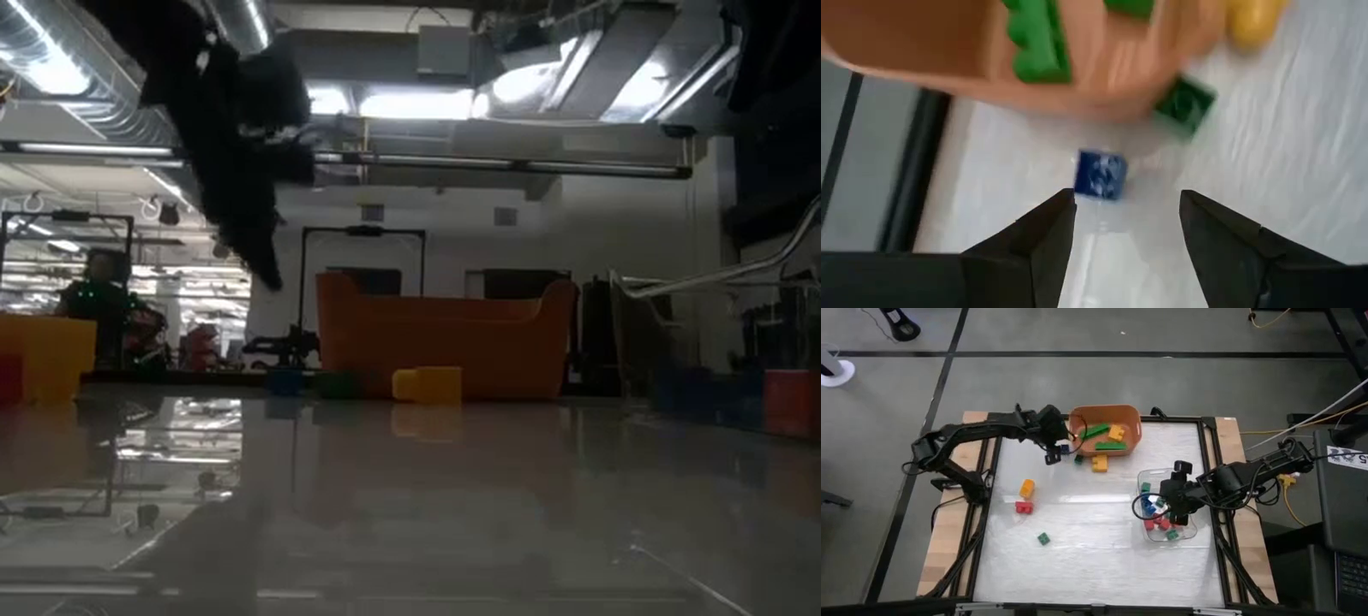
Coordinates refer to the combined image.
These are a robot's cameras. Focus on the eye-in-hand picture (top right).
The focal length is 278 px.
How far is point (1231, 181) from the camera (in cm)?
20.5
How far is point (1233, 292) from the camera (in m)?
0.07
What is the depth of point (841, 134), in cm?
26.7
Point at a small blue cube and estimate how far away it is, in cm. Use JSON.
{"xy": [1101, 174], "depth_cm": 19.5}
